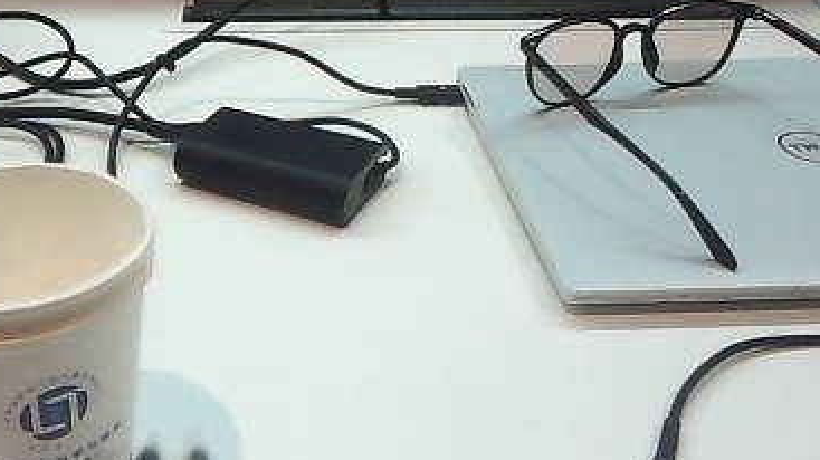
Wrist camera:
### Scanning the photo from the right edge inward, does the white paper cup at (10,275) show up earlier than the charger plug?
no

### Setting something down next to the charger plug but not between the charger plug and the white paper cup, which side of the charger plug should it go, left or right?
right

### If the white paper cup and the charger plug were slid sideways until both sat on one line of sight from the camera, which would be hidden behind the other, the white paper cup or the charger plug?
the charger plug

